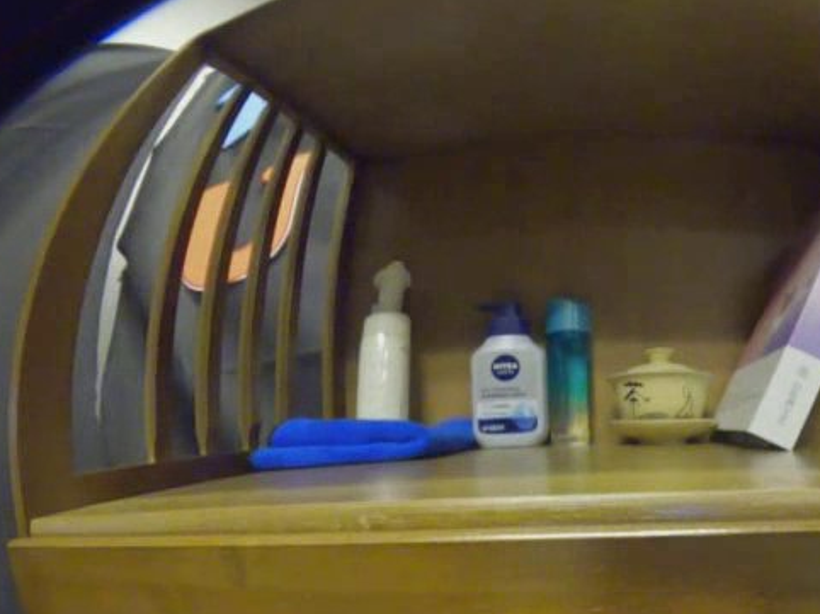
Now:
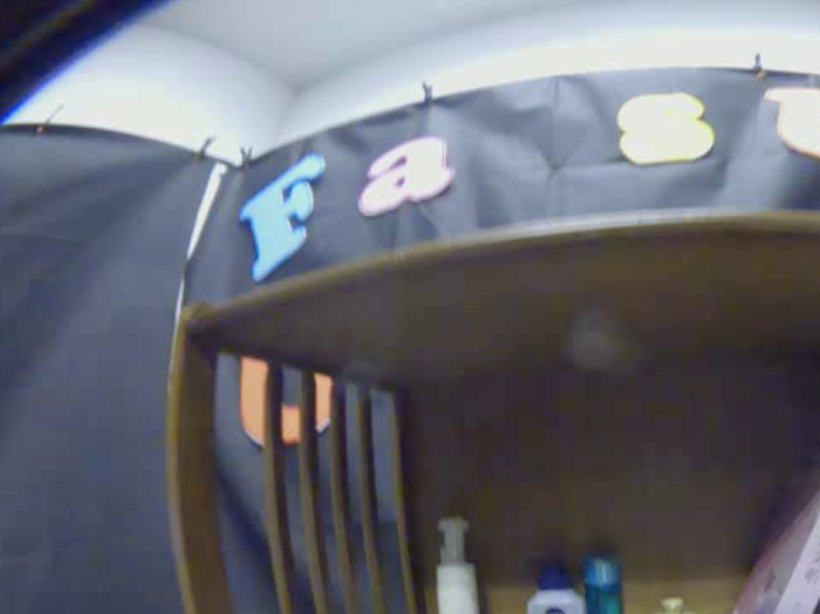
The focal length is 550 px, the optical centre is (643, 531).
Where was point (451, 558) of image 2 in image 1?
[383, 308]
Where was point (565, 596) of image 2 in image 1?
[521, 342]
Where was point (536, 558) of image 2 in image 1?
[489, 304]
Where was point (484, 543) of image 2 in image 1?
[427, 301]
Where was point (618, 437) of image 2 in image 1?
[599, 195]
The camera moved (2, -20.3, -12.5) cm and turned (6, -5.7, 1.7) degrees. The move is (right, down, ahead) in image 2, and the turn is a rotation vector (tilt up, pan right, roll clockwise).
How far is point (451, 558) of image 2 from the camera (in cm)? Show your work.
In image 1: (383, 308)
Lens distortion: too large to triangulate
Depth by eye ~ 57.4 cm
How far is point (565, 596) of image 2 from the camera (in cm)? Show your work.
In image 1: (521, 342)
Lens distortion: too large to triangulate
Depth by eye ~ 56.2 cm
